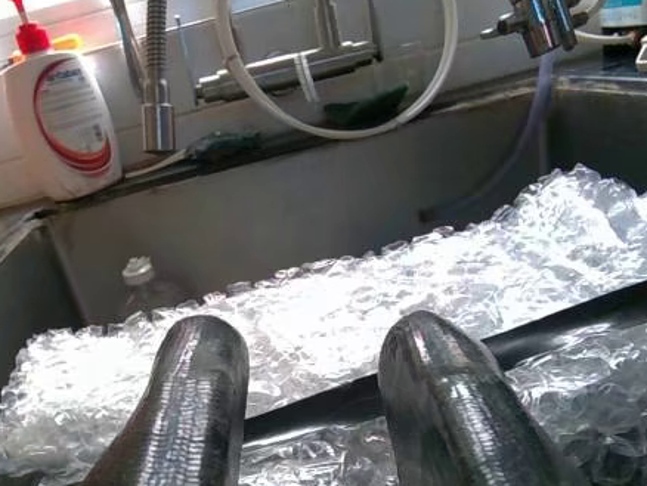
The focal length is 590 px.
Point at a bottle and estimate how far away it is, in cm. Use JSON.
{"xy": [58, 111], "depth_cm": 54.5}
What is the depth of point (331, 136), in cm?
55.3
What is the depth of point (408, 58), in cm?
58.6
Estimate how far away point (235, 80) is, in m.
0.553
